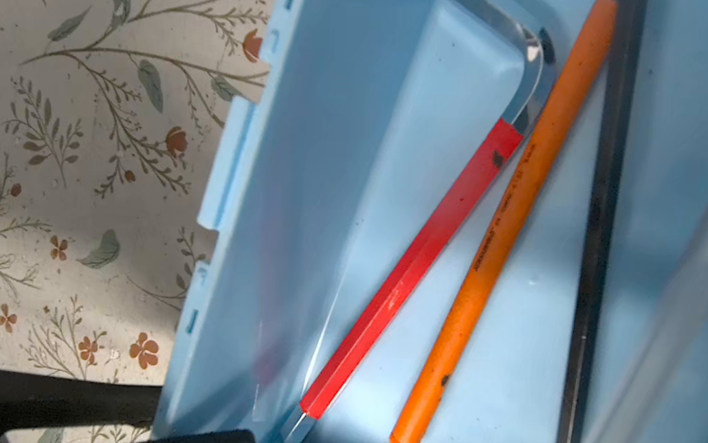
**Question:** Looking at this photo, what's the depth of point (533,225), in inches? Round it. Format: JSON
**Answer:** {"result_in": 6}

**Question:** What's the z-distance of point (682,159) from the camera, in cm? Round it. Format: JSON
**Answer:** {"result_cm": 14}

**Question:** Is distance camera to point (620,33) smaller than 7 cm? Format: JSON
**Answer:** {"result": false}

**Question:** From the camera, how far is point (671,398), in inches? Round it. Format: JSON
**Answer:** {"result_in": 5}

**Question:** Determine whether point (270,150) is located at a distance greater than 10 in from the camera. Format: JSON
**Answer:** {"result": false}

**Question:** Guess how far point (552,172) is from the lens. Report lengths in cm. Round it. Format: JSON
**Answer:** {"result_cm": 15}

